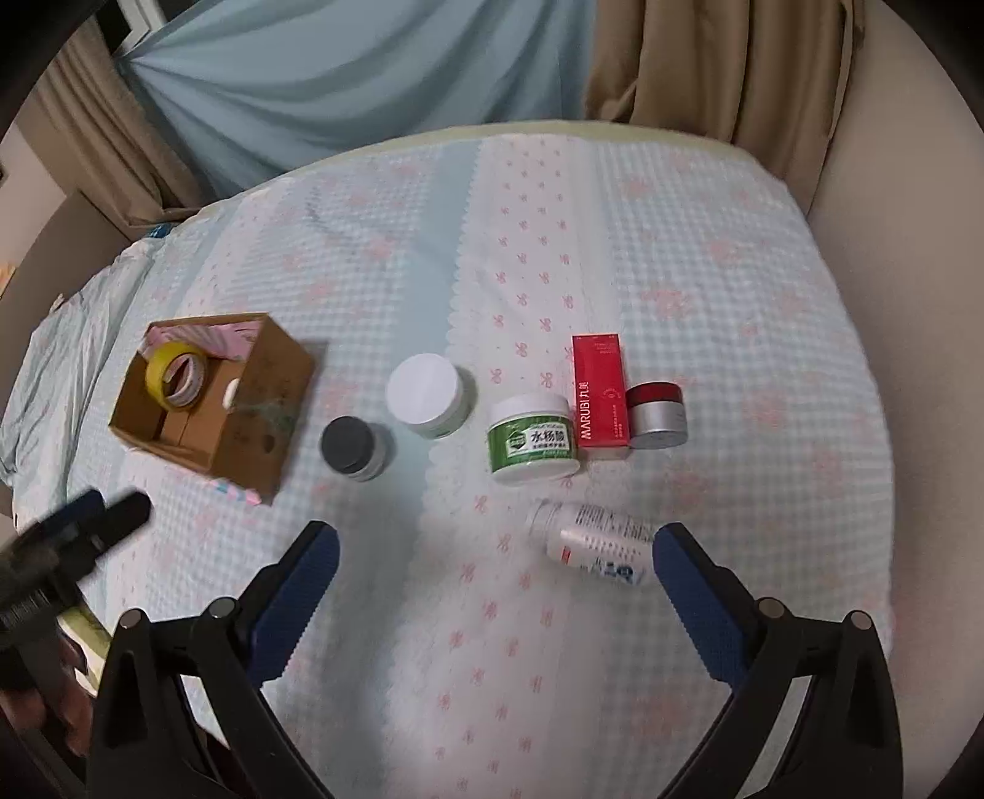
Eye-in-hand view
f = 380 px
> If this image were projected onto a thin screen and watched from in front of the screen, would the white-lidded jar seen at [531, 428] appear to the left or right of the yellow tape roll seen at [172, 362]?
right
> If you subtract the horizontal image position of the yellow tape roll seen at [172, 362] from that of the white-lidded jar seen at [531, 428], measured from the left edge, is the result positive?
yes
